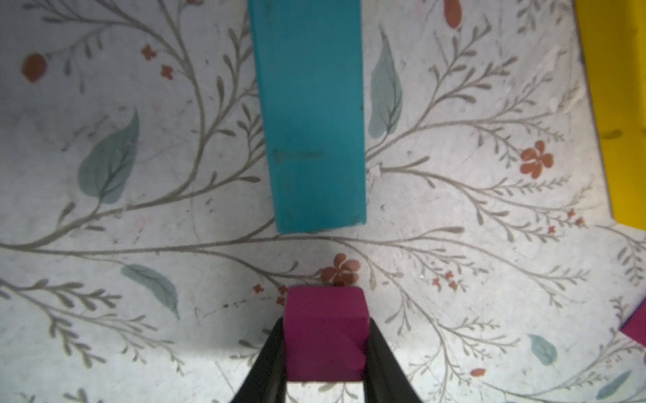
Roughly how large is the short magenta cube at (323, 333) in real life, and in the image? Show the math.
Physical size ≈ 2.9 cm
Edge pixels: (283, 333), (368, 334)
Size in the image = √((368 − 283)² + (334 − 333)²) = 85 px
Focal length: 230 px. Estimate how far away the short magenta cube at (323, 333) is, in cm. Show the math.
Depth = focal length × physical size ÷ size in the image = 230 × 2.9 ÷ 85 = 7.8 cm
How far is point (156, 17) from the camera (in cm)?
6.5
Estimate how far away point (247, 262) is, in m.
0.086
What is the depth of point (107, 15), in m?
0.064
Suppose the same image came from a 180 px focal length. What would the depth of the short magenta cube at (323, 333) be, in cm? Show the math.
Depth = focal length × physical size ÷ size in the image = 180 × 2.9 ÷ 85 = 6.1 cm
